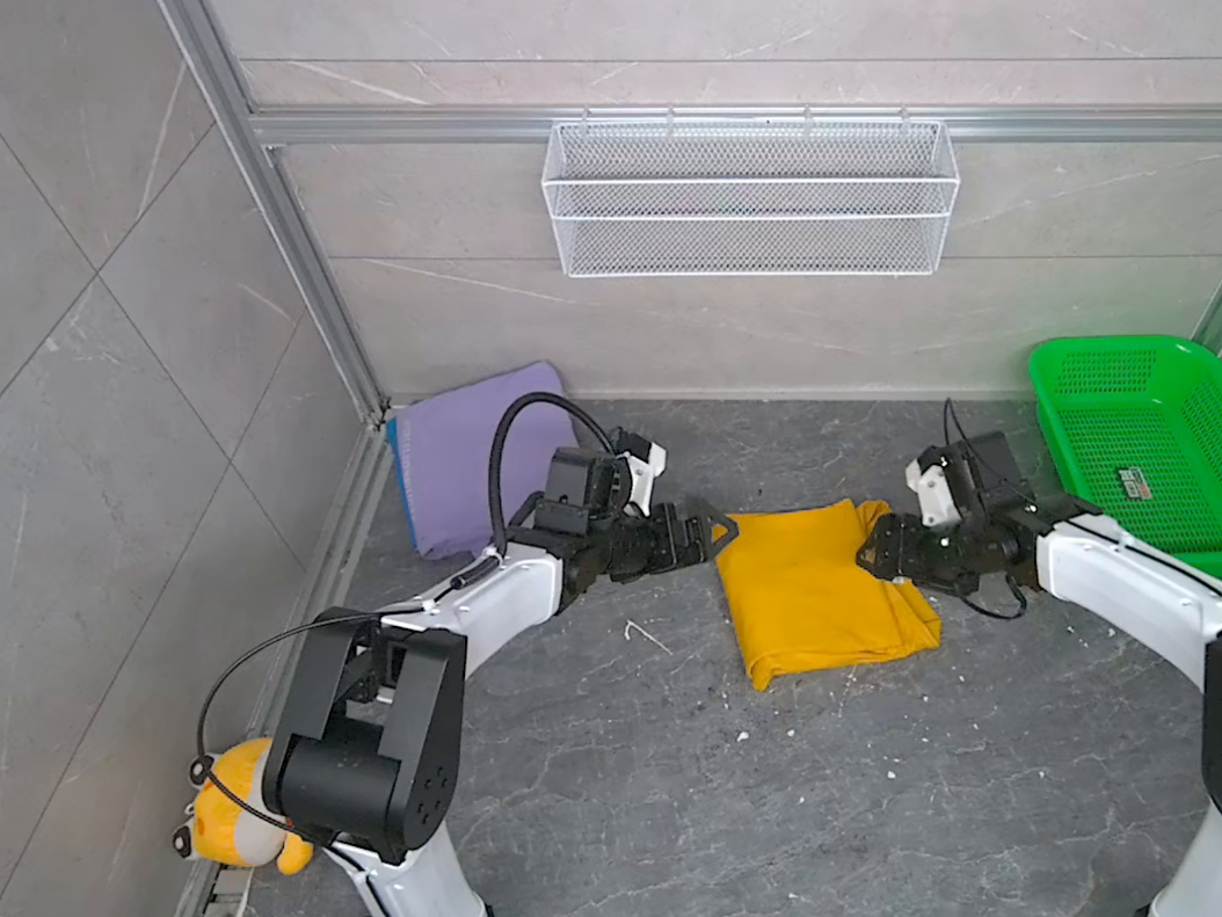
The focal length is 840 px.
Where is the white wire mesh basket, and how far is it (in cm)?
(615, 208), 90.0 cm
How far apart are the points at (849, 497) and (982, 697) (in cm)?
29.5
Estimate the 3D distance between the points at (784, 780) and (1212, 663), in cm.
49.8
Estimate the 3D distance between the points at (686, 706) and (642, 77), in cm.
68.4
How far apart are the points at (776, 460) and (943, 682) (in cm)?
37.6
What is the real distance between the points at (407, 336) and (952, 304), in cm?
74.8
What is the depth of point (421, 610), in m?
0.548
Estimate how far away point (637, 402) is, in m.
1.225
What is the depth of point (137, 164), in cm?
79.1
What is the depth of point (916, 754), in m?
0.900
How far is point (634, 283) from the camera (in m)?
1.112
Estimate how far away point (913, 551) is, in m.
0.840
